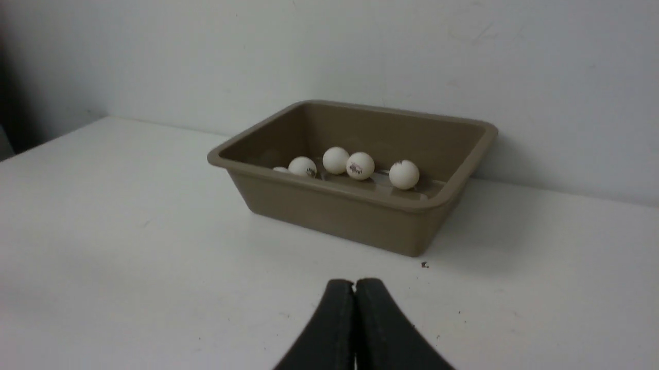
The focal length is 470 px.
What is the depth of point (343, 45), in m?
0.660
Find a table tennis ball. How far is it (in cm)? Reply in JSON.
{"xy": [360, 166], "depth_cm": 64.8}
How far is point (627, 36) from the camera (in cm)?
49.4
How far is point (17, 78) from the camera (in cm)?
109.9
